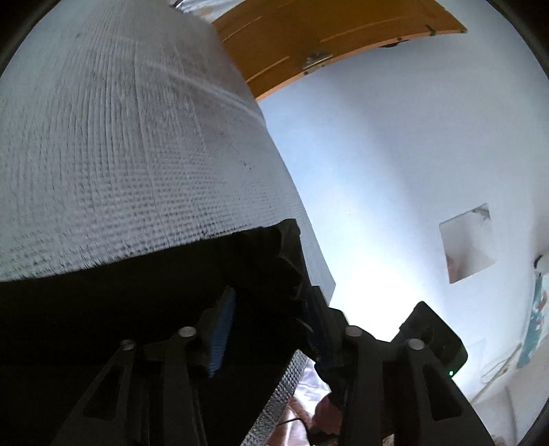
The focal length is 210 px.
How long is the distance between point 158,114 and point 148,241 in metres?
0.12

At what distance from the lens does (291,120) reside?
3.853 feet

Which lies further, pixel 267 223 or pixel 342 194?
pixel 342 194

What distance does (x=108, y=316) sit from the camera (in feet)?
0.25

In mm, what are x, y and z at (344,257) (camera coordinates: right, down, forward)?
(453, 141, 1285)

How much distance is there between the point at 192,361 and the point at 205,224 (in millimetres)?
113

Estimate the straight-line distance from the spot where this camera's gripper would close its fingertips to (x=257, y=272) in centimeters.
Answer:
3.4

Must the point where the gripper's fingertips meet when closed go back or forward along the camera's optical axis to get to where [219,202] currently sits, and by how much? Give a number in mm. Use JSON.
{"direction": "forward", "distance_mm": 54}

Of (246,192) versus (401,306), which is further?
(401,306)

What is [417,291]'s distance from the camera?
3.722 feet

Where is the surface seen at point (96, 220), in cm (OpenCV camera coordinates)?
(-9.6, -0.8, 8.5)

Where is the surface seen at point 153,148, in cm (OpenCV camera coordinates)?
(-9.1, -6.6, 13.3)

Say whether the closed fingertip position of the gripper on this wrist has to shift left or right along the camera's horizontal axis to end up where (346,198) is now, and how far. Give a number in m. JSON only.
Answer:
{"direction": "right", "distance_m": 0.434}

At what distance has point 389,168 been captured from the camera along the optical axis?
3.396 ft

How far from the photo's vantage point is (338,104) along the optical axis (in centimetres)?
103.1

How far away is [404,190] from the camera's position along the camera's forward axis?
103.5cm

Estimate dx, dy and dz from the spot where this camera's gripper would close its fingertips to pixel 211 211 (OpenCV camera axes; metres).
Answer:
(-0.051, -0.054, 0.041)

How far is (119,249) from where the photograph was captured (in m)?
0.09

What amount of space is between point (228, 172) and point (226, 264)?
0.333 feet

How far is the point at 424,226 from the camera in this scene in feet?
3.39

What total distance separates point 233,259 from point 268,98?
1.38 metres

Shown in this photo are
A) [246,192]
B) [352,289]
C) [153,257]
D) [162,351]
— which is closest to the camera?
[162,351]

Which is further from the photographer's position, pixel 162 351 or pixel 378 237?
pixel 378 237

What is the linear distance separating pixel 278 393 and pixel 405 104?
1.38 m

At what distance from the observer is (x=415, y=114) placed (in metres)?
0.87

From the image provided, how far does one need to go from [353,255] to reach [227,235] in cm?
121.8

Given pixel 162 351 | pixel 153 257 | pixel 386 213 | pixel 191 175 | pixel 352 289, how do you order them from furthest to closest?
pixel 352 289 → pixel 386 213 → pixel 191 175 → pixel 153 257 → pixel 162 351
